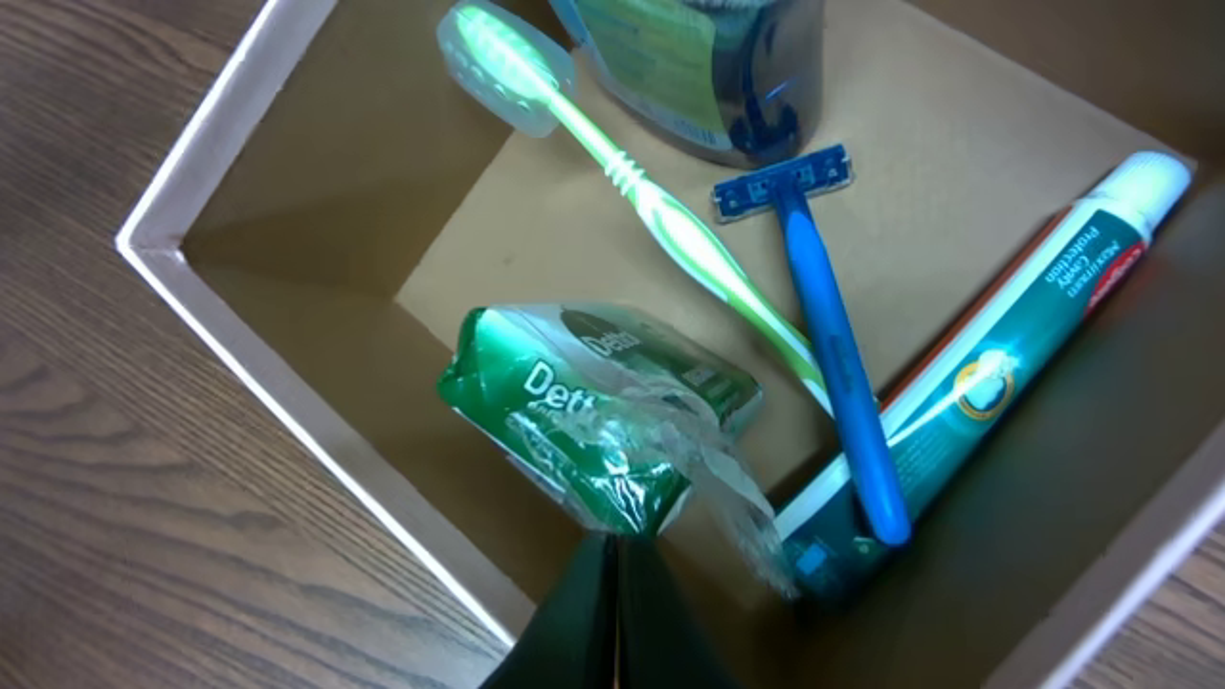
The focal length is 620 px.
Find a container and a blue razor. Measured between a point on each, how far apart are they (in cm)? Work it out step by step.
Container: at (351, 211), depth ≈ 18.7 cm
Blue razor: at (776, 188), depth ≈ 19.2 cm
Offset across the image ≈ 13.0 cm
Depth offset = 19.2 − 18.7 = 0.5 cm
Straight-line distance = √(offset across the image² + depth offset²) = √(13.0² + 0.5²) = 13.0 cm
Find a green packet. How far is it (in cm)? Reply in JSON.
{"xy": [542, 400], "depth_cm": 11.6}
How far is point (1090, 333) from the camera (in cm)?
15.9
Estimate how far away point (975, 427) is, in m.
0.16
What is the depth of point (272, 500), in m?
0.24
